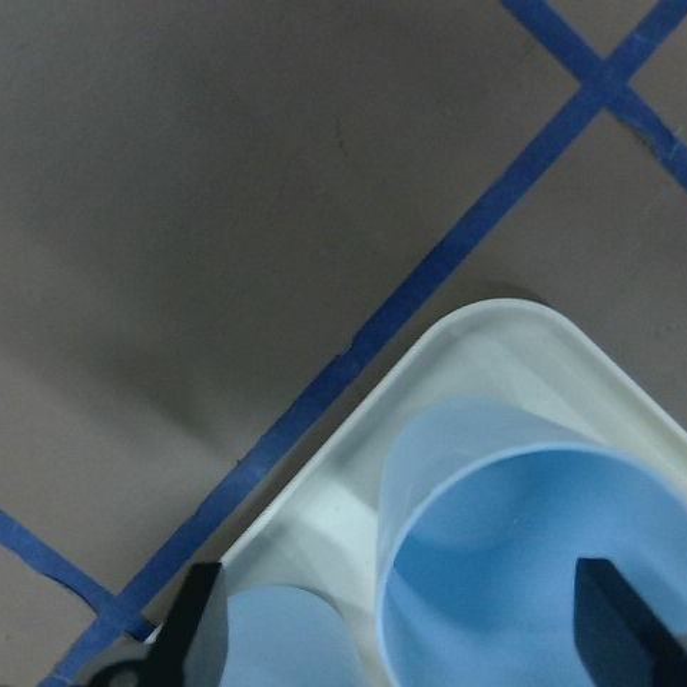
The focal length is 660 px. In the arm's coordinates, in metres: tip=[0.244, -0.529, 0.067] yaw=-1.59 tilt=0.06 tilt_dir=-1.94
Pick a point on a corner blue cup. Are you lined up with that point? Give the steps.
Corner blue cup: at (495, 497)
Where the gripper would land: (378, 511)
Error right in the image ≈ 0.040 m
Error up in the image ≈ -0.001 m
Image right, in the arm's axes = (cos(yaw), sin(yaw)) = (cos(-1.59), sin(-1.59)) = (-0.019, -1.000)
Image up, in the arm's axes = (-sin(yaw), cos(yaw)) = (1.000, -0.019)
Move = error right * image right + error up * image up = 0.040 * (-0.019, -1.000) + (-0.001) * (1.000, -0.019) = (-0.002, -0.040) m
Target = tip + move = (0.244, -0.529) + (-0.002, -0.040) = (0.242, -0.569) m
Length of the move = sqrt((-0.002)^2 + (-0.040)^2) = 0.040 m
Lined up (within 0.02 m)? 0.040 >= 0.02, so no
